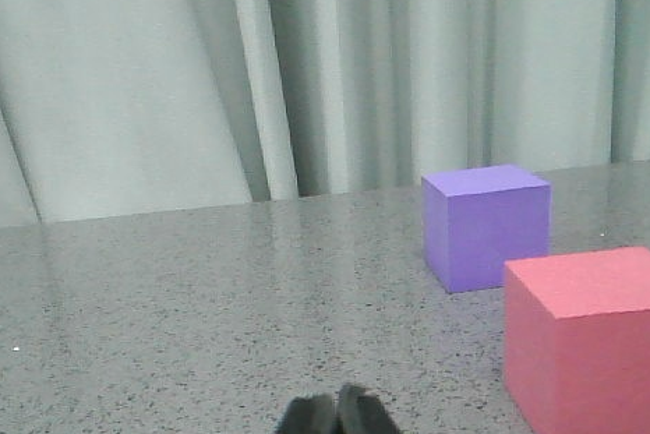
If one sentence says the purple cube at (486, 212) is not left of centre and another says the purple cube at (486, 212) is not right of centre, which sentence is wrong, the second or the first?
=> the second
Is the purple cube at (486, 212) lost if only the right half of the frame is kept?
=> no
